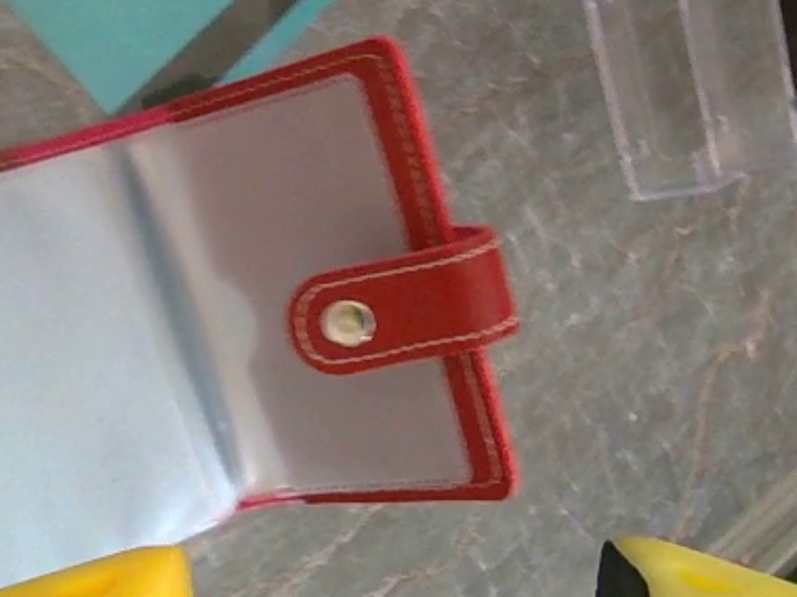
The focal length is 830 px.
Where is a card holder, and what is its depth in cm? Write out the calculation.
Pixel: (141, 358)
Edges: (72, 135), (187, 537)
Apparent size = sqrt((187 - 72)^2 + (537 - 135)^2) = 418 px
Real size ≈ 9.8 cm
Depth = focal length * real size / apparent size = 830 * 9.8 / 418 = 19.5 cm
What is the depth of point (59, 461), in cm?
18.1
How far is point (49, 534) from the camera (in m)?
0.180
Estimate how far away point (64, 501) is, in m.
0.182
